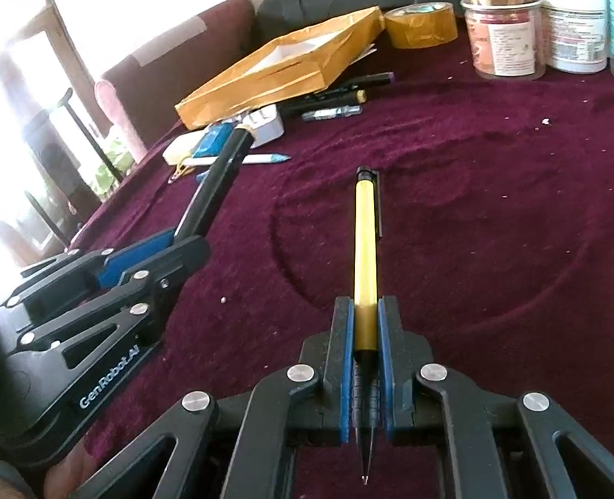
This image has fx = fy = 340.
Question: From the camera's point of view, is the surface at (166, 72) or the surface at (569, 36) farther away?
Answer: The surface at (166, 72).

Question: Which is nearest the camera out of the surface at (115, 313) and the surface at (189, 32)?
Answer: The surface at (115, 313).

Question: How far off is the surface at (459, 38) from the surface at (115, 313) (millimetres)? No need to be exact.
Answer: 503 millimeters.

